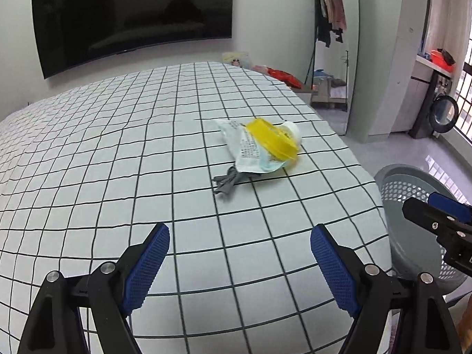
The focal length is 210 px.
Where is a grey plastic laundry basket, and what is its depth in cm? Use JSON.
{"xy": [406, 177], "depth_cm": 33.3}
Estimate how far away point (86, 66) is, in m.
1.057
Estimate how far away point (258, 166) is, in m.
0.221
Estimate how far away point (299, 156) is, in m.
0.287
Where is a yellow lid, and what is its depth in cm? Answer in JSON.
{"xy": [274, 139], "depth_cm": 23.1}
